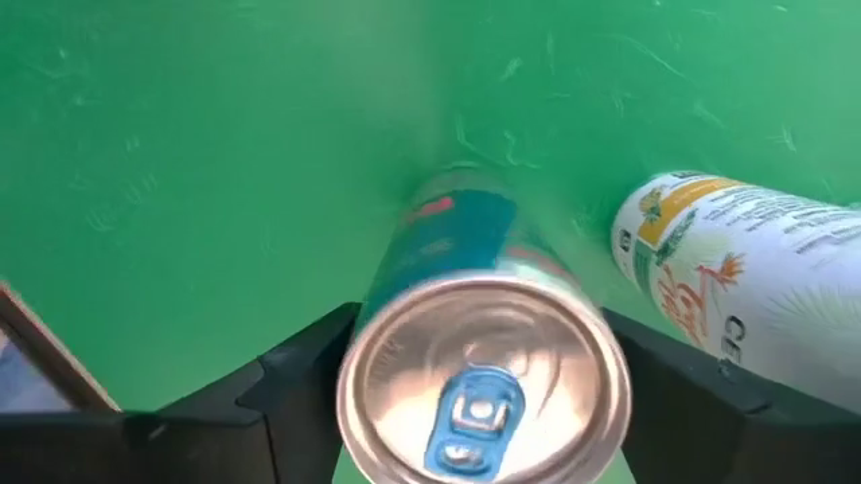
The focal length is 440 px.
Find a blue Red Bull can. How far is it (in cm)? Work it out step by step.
Location: (486, 385)
Edge pixels: (358, 324), (606, 324)
Span in pixels = 606 - 358 = 248 px
Actual span ~ 4.3 cm
Distance from the camera = focal length * actual span / span in pixels = 440 * 4.3 / 248 = 7.6 cm
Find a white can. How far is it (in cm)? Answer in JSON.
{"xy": [736, 250], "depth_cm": 11.8}
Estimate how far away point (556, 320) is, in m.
0.075
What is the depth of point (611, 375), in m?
0.077
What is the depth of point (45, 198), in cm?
20.9
